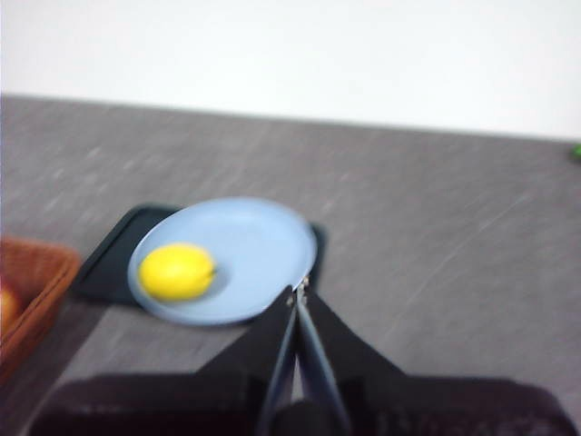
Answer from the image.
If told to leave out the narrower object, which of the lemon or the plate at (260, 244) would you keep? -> The plate.
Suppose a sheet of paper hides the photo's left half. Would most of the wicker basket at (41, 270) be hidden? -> Yes.
